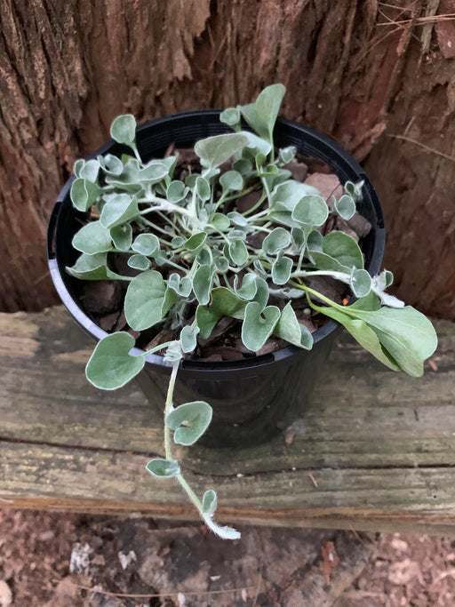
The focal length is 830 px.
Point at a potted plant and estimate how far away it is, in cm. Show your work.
Position in the image: (226, 269)
Endpoints: (94, 155), (421, 372)
Apparent size = √((421 − 94)² + (372 − 155)²) = 392 px
Real size ≈ 17.3 cm
Depth = focal length × real size ÷ apparent size = 830 × 17.3 ÷ 392 = 36.6 cm
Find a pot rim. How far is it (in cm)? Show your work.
Position in the image: (255, 360)
Endpoints: (66, 307), (375, 195)
Apparent size = √((375 − 66)² + (307 − 195)²) = 329 px
Real size ≈ 14.3 cm
Depth = focal length × real size ÷ apparent size = 830 × 14.3 ÷ 329 = 36.1 cm
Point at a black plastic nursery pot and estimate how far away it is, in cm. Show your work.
Position in the image: (245, 379)
Endpoints: (184, 113), (256, 443)
Apparent size = √((256 − 184)² + (443 − 113)²) = 338 px
Real size ≈ 15.9 cm
Depth = focal length × real size ÷ apparent size = 830 × 15.9 ÷ 338 = 39.0 cm
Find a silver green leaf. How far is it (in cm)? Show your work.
Position in the image: (147, 300)
Endpoints: (135, 330), (158, 272)
Apparent size = √((158 − 135)² + (330 − 272)²) = 62 px
Real size ≈ 2.6 cm
Depth = focal length × real size ÷ apparent size = 830 × 2.6 ÷ 62 = 34.8 cm
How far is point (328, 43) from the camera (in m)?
0.398
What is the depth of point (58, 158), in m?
0.438
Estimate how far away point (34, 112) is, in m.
0.413
